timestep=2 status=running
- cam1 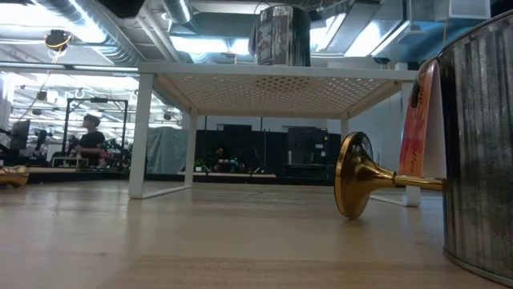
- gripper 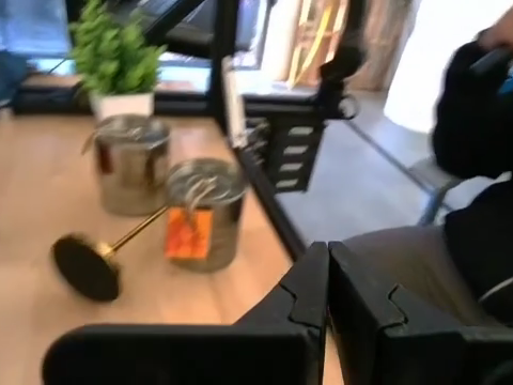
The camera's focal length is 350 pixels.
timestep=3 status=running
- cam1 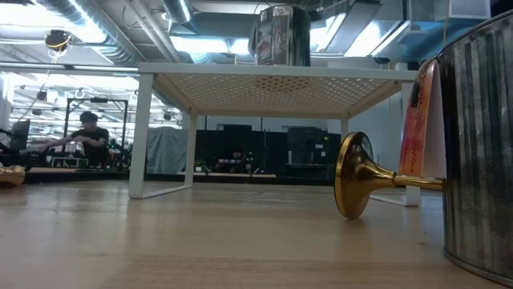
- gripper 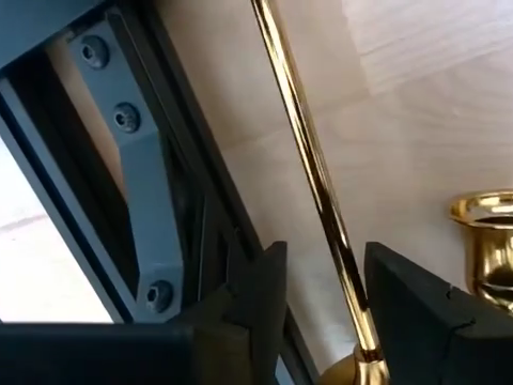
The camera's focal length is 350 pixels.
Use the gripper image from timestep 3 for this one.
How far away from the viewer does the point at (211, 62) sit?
120 millimeters
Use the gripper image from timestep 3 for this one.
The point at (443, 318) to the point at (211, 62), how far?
103 millimeters
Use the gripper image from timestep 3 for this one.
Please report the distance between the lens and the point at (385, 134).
108 millimeters
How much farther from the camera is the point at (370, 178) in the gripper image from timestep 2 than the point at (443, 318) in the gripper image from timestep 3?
2215 millimeters
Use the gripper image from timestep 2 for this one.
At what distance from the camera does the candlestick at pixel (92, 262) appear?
296 millimeters
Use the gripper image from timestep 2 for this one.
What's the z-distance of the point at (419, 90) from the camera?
2986 millimeters
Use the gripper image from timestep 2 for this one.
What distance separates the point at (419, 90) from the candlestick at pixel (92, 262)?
3282 millimeters
